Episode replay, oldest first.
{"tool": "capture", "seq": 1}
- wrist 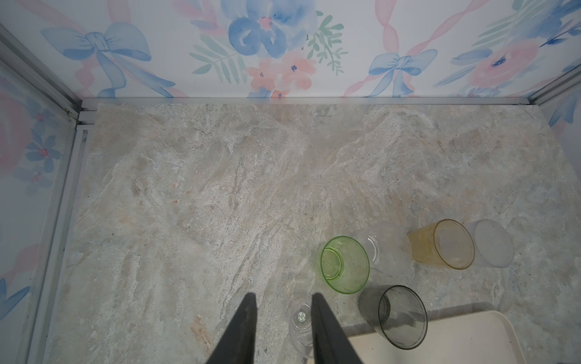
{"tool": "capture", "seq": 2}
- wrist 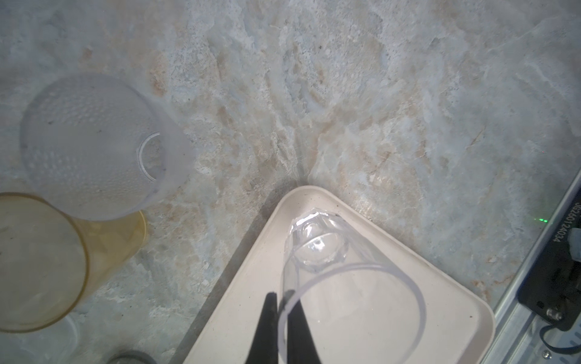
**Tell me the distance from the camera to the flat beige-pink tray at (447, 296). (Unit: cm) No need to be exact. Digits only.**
22

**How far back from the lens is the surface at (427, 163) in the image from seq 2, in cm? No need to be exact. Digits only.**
21

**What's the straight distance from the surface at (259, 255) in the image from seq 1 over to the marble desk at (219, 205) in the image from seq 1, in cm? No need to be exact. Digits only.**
11

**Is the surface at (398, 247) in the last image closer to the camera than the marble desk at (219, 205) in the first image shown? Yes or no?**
Yes.

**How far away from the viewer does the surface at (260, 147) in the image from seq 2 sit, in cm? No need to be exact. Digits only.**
19

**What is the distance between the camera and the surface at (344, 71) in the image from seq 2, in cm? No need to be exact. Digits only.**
19

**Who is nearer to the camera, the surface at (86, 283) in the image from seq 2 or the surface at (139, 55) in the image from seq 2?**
surface at (86, 283) in the image from seq 2

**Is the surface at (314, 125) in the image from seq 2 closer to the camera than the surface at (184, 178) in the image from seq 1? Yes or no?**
Yes.

